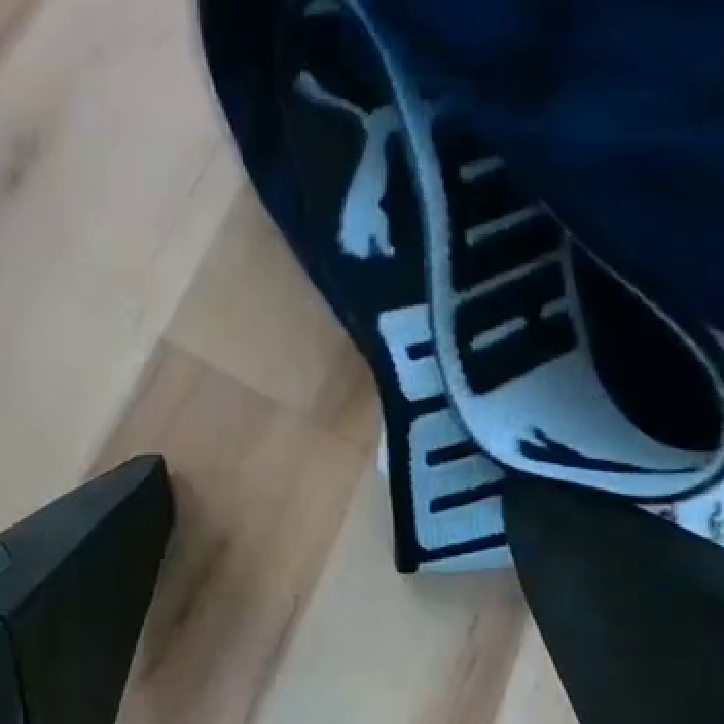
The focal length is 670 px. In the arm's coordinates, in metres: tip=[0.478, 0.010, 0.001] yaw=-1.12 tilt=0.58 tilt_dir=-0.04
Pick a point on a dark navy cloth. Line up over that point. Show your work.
Dark navy cloth: at (712, 124)
Where the gripper would land: (324, 491)
Error right in the image ≈ 0.018 m
Error up in the image ≈ 0.037 m
Image right, in the arm's axes = (cos(yaw), sin(yaw)) = (cos(-1.12), sin(-1.12)) = (0.436, -0.900)
Image up, in the arm's axes = (-sin(yaw), cos(yaw)) = (0.900, 0.436)
Move = error right × image right + error up × image up = 0.018 × (0.436, -0.900) + 0.037 × (0.900, 0.436) = (0.041, 0.000) m
Target = tip + move = (0.478, 0.010) + (0.041, 0.000) = (0.519, 0.010) m
Distance to move = √(0.041² + 0.000²) = 0.041 m
Lined up before moving (within 0.02 m)? 0.041 ≥ 0.02, so no
